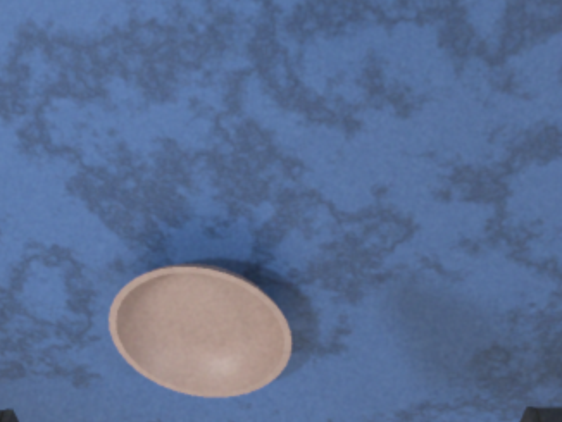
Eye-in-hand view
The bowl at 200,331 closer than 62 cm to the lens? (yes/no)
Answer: Yes
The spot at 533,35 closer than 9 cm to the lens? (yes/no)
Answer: No
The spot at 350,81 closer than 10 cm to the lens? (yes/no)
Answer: No
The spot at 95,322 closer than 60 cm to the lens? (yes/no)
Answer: Yes
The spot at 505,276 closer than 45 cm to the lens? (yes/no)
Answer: Yes
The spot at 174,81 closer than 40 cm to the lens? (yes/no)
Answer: Yes
